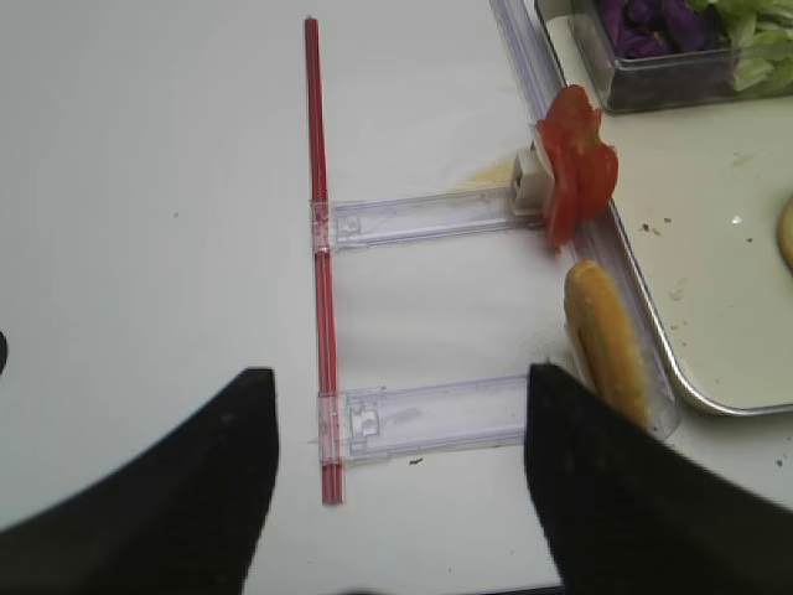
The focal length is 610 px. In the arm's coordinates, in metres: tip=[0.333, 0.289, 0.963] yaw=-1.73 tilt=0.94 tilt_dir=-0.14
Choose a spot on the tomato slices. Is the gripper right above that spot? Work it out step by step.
Tomato slices: pixel (574, 174)
Where the gripper would land: (410, 558)
Offset right in the picture ≈ 0.101 m
Offset up in the picture ≈ 0.198 m
Picture right, in the arm's axes = (cos(yaw), sin(yaw)) = (cos(-1.73), sin(-1.73)) = (-0.159, -0.987)
Picture up, in the arm's axes = (-sin(yaw), cos(yaw)) = (0.987, -0.159)
Move = offset right * picture right + offset up * picture up = 0.101 * (-0.159, -0.987) + 0.198 * (0.987, -0.159) = (0.179, -0.131) m
New position = tip + move = (0.333, 0.289) + (0.179, -0.131) = (0.512, 0.158) m
Distance to move = sqrt(0.179^2 + (-0.131)^2) = 0.222 m
Lined up (within 0.02 m)? 0.222 >= 0.02, so no
